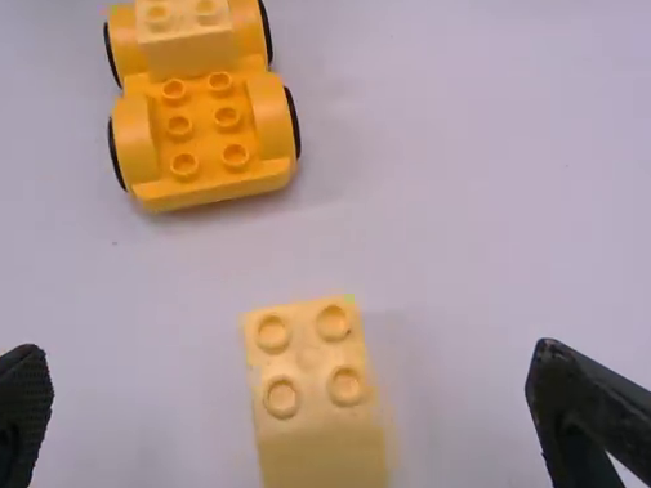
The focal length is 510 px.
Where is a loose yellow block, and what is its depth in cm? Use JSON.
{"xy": [321, 438], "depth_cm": 11.4}
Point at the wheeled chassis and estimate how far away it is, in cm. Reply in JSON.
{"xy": [208, 147], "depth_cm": 16.4}
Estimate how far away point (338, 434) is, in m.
0.114
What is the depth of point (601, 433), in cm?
7.3
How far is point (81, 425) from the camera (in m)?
0.139
